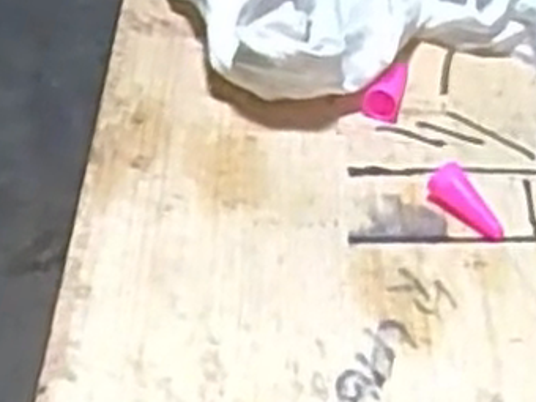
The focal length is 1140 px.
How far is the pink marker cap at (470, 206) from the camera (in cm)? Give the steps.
Endpoints: (440, 165), (495, 240)
True size ≈ 3.5 cm
Size in the image = √((495 - 440)² + (240 - 165)²) = 93 px
Depth = focal length × true size / size in the image = 1140 × 3.5 / 93 = 42.9 cm
